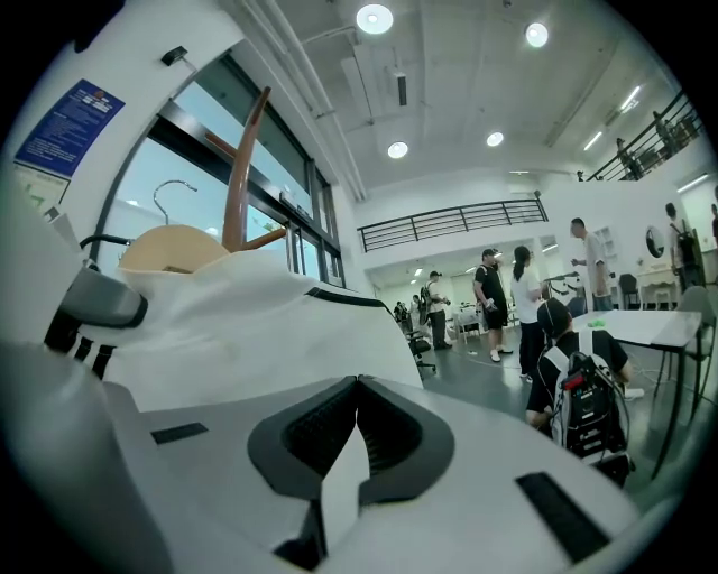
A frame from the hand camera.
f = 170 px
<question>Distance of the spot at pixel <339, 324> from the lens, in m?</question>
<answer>0.17 m.</answer>
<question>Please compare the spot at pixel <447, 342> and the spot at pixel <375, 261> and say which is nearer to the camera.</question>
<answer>The spot at pixel <447, 342>.</answer>
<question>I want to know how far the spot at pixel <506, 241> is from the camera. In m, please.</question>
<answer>3.84 m.</answer>
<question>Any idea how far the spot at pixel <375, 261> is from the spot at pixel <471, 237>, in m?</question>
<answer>2.85 m.</answer>
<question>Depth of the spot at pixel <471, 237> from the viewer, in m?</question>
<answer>4.13 m.</answer>
